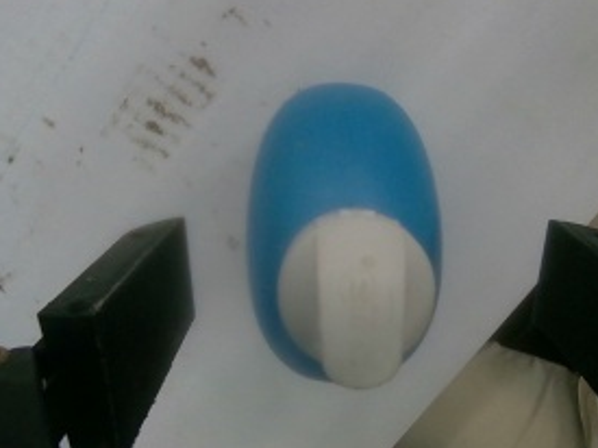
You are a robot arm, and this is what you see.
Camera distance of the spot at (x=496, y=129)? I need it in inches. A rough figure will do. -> 11 in.
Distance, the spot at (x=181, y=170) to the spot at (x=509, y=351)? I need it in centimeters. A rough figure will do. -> 38 cm.
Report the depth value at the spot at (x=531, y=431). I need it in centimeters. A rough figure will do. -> 41 cm.
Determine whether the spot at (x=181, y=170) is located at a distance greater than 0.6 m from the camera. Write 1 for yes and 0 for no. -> 0
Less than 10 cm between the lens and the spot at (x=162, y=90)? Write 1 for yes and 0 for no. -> 0
